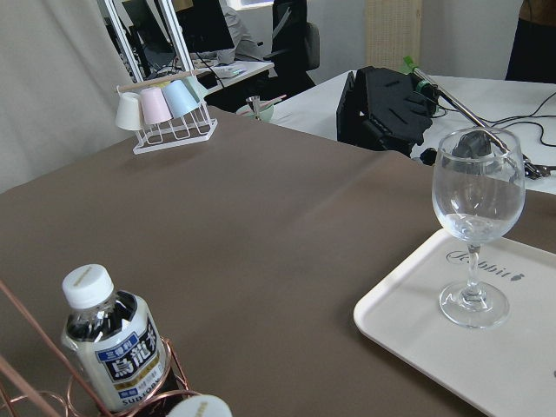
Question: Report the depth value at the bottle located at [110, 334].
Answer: It's roughly 28.8 cm from the lens.

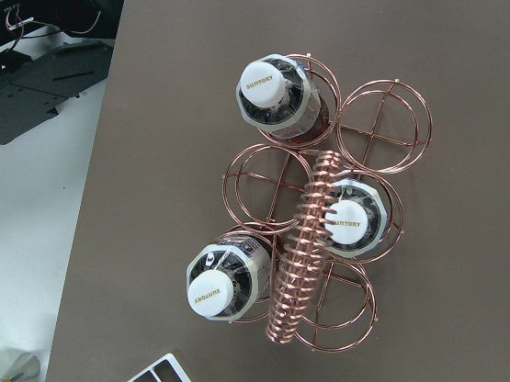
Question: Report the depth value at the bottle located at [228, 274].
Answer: It's roughly 34.3 cm from the lens.

